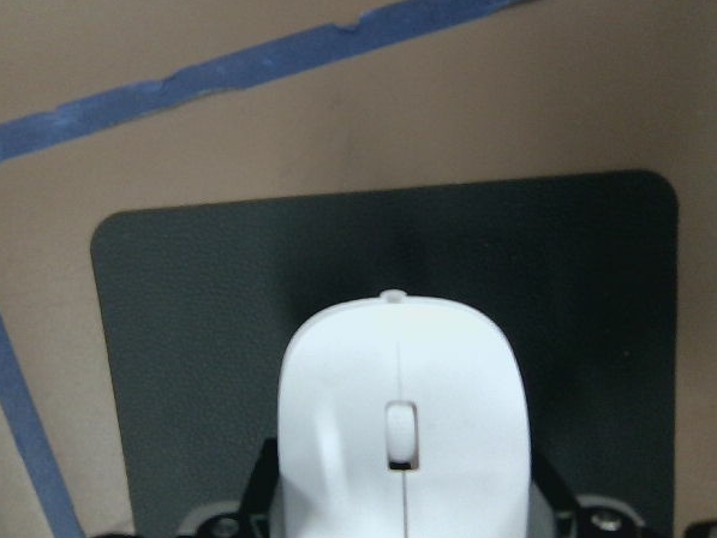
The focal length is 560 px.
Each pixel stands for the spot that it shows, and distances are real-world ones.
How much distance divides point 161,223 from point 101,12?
59mm

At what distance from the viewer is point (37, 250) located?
16.1 centimetres

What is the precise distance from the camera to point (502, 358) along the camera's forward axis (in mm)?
125

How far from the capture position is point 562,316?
0.528ft

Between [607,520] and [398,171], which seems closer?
[607,520]

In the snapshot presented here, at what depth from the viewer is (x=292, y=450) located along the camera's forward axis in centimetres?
12.7

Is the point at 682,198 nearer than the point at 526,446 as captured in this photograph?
No

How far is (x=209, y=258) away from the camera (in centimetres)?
16.0

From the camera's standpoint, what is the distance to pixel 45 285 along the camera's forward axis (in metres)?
0.163

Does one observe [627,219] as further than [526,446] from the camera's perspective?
Yes

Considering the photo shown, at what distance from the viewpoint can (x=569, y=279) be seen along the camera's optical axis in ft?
0.523

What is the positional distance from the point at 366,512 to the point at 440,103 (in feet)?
0.347

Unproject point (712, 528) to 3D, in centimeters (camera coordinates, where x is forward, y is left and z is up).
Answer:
(10.3, -6.5, -4.8)

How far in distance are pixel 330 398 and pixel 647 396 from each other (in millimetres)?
100

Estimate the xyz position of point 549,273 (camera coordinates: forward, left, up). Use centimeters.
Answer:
(15.9, -5.4, -0.1)

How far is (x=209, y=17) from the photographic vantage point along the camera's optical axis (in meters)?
0.150

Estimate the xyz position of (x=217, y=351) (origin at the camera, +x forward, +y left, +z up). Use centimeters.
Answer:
(16.4, 4.1, -2.4)

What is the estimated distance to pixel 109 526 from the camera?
0.574ft

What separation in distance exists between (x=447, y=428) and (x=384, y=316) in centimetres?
2.8

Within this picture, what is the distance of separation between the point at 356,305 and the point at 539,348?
0.215ft

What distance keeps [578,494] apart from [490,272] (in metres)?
0.074
